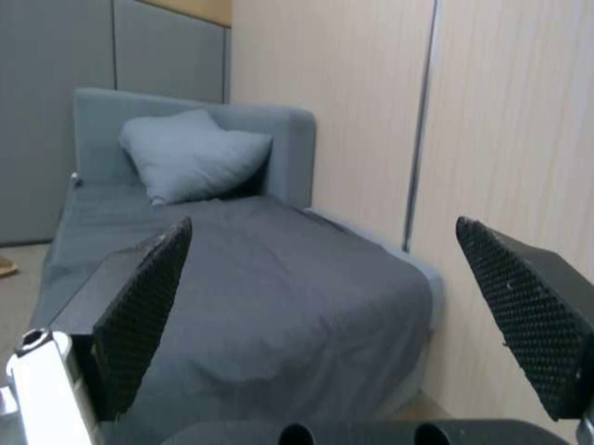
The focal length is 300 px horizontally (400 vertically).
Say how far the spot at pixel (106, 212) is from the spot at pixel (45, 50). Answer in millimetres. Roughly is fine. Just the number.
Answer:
977
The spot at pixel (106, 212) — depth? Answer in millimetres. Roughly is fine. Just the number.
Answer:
826
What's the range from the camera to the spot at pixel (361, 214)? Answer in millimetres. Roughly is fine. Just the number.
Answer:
1004
